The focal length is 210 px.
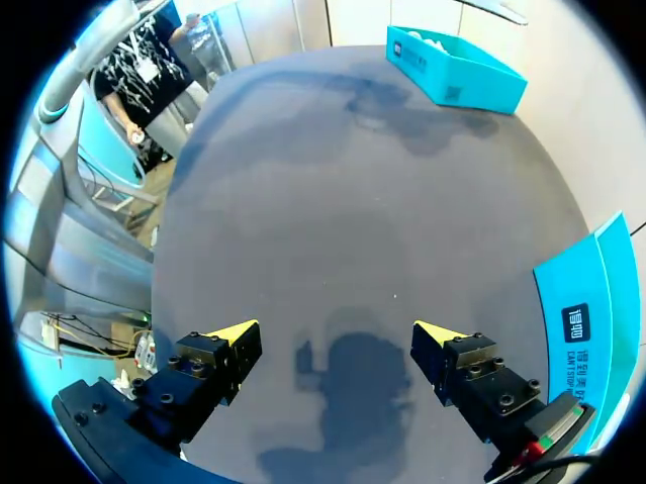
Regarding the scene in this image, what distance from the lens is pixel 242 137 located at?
398 millimetres

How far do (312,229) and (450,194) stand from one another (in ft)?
0.708

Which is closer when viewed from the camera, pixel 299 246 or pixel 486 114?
pixel 299 246

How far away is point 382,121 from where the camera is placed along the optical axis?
1.177ft

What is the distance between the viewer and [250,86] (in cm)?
52.0

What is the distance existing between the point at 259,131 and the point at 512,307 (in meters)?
0.553

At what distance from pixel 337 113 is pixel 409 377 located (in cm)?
47.2

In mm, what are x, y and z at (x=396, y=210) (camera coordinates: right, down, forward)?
(102, -44, 281)

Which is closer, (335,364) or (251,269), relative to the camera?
(335,364)

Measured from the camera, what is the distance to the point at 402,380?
198mm

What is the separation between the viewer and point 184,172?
15.41 inches

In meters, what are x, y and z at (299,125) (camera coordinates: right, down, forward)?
(-0.050, -0.234, 0.382)

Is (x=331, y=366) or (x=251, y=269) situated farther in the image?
(x=251, y=269)

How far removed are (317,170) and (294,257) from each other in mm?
146

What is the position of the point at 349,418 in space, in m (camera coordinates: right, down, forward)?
(0.027, 0.211, 0.188)

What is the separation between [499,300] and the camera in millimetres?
209

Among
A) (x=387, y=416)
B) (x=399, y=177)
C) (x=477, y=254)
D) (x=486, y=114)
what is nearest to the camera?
(x=387, y=416)

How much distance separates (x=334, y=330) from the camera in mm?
234

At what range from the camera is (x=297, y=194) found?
1.030ft

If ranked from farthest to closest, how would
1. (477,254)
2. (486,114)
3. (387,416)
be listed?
(486,114)
(477,254)
(387,416)

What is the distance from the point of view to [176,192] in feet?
1.215

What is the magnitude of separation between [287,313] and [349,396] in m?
0.128

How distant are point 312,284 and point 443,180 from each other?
25.5 cm
